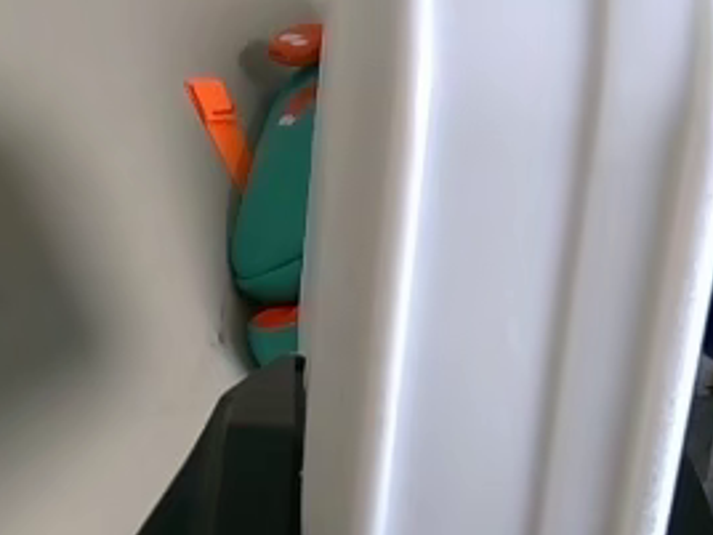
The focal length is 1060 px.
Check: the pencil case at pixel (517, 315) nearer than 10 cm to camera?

yes

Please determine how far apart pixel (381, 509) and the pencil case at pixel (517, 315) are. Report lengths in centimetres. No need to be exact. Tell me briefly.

~2 cm

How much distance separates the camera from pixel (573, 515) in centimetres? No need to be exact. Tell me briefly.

It's 8 cm away.

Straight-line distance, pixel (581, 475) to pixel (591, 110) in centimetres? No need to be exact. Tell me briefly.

Around 3 cm, point to point.

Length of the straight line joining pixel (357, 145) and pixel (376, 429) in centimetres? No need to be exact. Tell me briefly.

roughly 2 cm

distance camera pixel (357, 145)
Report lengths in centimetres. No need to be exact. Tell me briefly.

Roughly 8 cm from the viewpoint.

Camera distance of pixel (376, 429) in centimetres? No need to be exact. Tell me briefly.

Roughly 8 cm.

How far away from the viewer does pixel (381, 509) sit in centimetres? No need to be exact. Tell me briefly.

8 cm from the camera.

